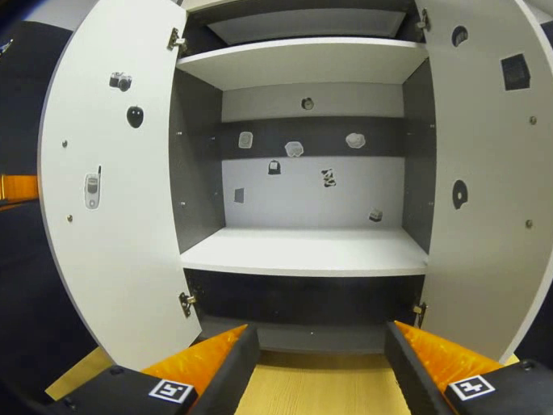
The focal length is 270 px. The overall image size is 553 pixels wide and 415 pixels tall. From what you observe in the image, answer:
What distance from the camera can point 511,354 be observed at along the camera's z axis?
124 millimetres

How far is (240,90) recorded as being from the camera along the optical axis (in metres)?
0.649

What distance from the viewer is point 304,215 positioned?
2.199ft

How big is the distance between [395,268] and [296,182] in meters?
0.364

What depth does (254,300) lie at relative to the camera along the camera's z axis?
62.4 cm

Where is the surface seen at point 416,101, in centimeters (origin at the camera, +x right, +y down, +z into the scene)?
(29.6, -27.1, 46.2)

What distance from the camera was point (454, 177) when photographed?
0.281 m

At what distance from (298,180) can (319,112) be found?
208 mm

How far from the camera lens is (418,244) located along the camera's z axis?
1.572 feet

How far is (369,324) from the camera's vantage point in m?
0.485

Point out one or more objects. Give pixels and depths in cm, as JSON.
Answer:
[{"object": "shoe cabinet", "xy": [302, 61], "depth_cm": 46.7}]

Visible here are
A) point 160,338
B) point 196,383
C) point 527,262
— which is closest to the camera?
point 196,383

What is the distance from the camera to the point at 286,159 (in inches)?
25.73

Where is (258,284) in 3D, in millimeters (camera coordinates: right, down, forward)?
(-56, 247, 705)

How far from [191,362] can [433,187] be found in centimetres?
45.7

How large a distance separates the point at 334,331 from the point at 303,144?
51.0cm

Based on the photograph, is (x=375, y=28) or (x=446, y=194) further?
(x=375, y=28)

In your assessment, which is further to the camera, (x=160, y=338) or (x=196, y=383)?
(x=160, y=338)
